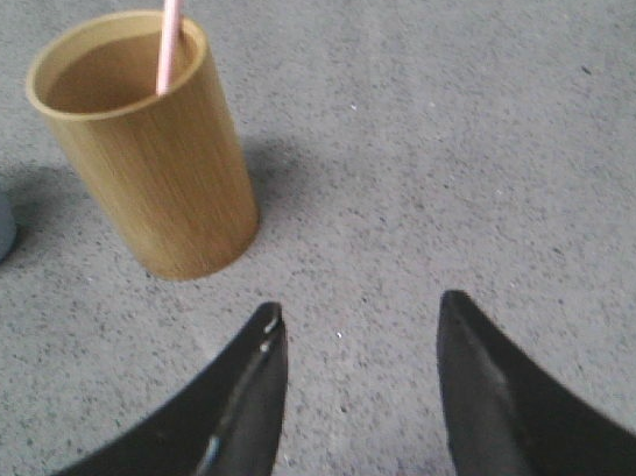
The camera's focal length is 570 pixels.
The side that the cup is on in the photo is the left.
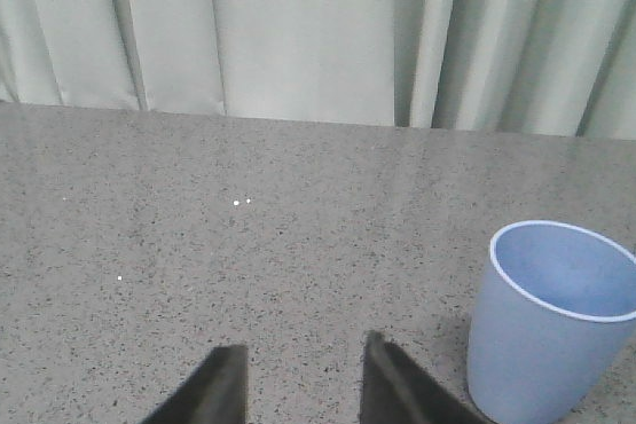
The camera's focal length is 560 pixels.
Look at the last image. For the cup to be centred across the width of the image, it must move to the left.
